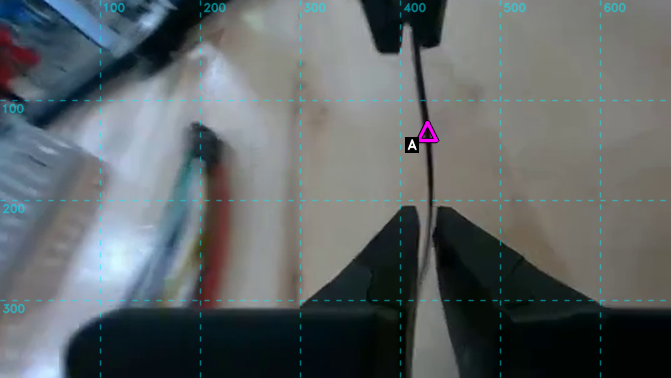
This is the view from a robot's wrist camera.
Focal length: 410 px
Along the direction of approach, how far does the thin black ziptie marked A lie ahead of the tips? about 74 mm
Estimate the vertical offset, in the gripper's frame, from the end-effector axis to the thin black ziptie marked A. 5 mm up
